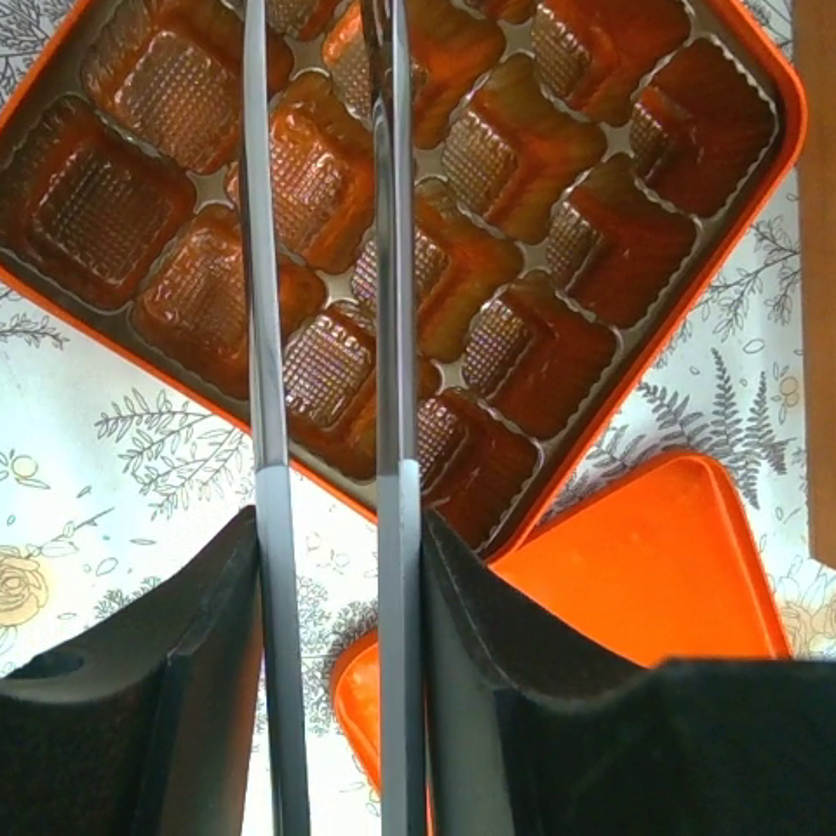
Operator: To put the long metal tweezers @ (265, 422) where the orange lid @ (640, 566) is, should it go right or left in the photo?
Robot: Right
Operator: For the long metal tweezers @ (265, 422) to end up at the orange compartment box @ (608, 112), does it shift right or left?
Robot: Right
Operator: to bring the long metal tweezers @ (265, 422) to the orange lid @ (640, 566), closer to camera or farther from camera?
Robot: Farther
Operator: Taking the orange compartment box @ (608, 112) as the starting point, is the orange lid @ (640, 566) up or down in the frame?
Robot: Down
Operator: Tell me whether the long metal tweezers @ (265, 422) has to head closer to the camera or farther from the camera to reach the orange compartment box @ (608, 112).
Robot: Farther
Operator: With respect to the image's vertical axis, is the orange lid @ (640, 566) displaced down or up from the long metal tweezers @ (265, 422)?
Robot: Down
